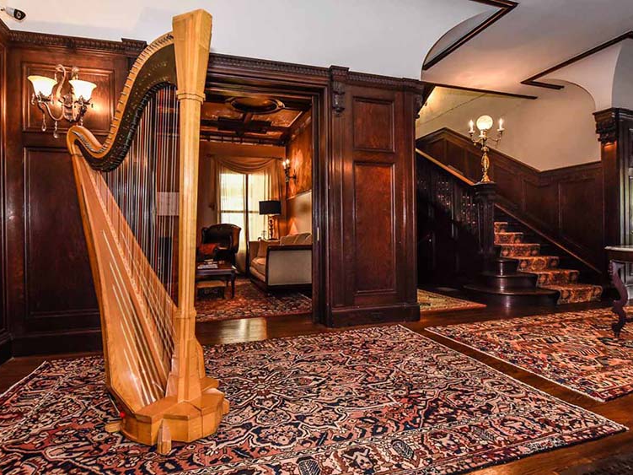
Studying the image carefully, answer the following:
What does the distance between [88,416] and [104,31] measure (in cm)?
287

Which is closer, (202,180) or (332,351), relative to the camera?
(332,351)

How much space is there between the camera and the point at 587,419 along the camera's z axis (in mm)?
1771

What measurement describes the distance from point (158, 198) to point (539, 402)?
2174 millimetres

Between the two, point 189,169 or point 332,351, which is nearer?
point 189,169

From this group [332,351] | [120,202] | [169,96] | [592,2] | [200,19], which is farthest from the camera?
[592,2]

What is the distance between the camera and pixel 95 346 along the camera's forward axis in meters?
3.34

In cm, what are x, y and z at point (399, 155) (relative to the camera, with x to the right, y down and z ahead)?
(84, -82, 399)

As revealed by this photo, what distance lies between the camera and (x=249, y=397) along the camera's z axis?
219 centimetres

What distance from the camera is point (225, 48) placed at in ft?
11.8

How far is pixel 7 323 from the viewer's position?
3223 millimetres

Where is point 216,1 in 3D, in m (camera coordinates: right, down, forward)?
(-0.82, -1.97, 3.47)

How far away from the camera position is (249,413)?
6.55 ft

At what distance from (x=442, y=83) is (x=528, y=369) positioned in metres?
4.50

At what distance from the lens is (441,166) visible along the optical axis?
603 centimetres

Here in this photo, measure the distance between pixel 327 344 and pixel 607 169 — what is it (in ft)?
14.6

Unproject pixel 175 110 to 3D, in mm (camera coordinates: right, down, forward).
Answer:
(-575, -524, 1747)

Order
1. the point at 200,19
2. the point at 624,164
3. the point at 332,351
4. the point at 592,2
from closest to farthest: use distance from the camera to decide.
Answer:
the point at 200,19, the point at 332,351, the point at 592,2, the point at 624,164

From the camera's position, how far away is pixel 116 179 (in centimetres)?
222

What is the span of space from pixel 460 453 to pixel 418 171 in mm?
5488

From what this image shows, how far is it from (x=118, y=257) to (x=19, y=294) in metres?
1.89

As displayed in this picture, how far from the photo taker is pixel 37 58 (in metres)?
3.33

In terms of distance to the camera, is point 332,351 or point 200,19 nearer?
point 200,19
